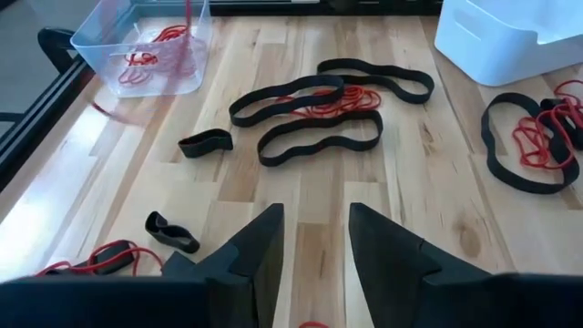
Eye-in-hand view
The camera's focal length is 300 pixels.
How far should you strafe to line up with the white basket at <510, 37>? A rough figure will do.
Right by 9 inches.
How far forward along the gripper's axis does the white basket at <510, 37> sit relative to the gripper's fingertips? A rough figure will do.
10 inches.
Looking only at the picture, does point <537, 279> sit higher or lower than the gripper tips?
Lower.
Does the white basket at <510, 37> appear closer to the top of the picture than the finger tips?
Yes.
